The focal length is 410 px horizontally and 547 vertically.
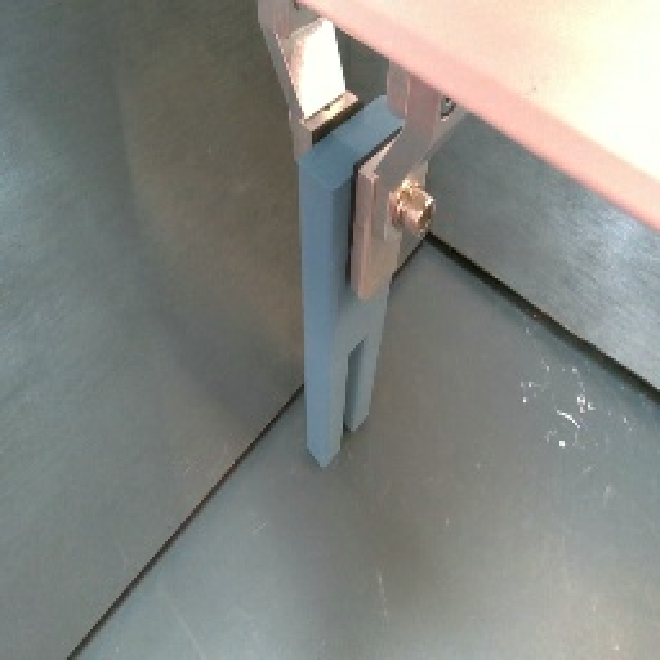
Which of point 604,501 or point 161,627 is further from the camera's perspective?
point 604,501

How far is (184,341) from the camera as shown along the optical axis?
21.1cm

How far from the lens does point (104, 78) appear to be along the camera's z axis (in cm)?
19.2

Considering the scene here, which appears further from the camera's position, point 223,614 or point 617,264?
point 617,264

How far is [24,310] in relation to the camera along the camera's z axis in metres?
0.175

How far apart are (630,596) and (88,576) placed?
0.263 metres

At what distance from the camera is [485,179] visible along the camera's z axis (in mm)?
291

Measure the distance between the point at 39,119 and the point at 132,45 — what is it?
0.052 m

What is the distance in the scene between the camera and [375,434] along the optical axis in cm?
24.3

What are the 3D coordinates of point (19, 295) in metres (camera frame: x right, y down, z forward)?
(-0.132, -0.012, 0.174)

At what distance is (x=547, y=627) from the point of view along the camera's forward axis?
193 mm

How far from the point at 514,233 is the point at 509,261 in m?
0.015

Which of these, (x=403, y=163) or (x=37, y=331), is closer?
(x=403, y=163)

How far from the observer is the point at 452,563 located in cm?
20.8

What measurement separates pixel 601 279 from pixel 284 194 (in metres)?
0.205

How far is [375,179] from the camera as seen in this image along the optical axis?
11.8 centimetres

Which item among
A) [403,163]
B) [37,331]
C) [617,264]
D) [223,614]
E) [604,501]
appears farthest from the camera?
[617,264]

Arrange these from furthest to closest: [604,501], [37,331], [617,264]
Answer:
[617,264]
[604,501]
[37,331]

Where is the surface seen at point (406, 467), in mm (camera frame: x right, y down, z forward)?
(48, 58, 233)

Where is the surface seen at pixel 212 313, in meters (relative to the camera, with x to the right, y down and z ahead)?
(-0.059, -0.008, 0.219)

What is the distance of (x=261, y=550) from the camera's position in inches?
8.36

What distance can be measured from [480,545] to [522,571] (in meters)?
0.021

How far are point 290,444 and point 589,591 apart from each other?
165mm
